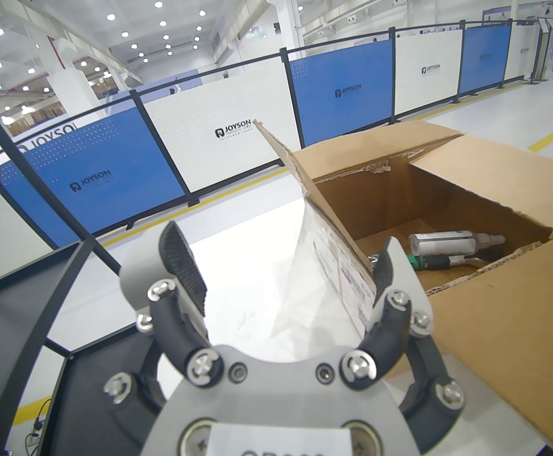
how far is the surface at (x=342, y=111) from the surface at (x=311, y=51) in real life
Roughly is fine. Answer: 0.7 m
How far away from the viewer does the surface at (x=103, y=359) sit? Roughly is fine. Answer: 0.6 m
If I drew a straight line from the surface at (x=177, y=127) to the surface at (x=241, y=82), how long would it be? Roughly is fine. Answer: 0.8 m
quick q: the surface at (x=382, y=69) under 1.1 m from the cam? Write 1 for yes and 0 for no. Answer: 0
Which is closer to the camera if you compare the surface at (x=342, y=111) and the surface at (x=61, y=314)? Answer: The surface at (x=61, y=314)
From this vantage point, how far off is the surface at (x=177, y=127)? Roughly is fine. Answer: 2.0 m
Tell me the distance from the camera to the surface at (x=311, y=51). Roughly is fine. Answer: 2.2 m
